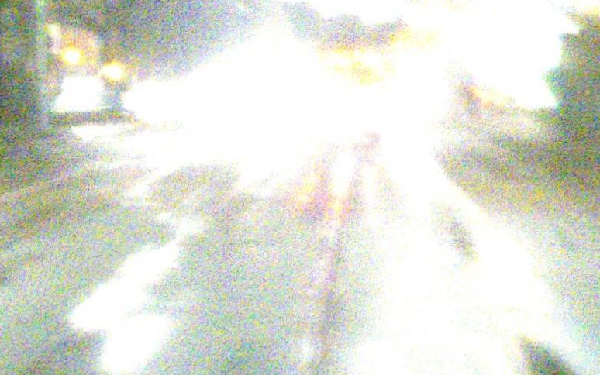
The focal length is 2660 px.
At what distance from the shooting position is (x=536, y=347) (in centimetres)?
1456

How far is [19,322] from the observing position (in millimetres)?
16356

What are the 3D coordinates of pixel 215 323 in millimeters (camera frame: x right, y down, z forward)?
(-498, 798, 15757)

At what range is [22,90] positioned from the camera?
70130 mm

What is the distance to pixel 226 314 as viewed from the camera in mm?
17134

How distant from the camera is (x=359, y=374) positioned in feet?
44.3

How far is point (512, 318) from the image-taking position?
16478 mm

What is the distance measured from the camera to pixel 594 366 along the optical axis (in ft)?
46.1

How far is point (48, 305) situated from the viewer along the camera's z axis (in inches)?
696

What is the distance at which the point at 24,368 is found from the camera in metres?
14.6
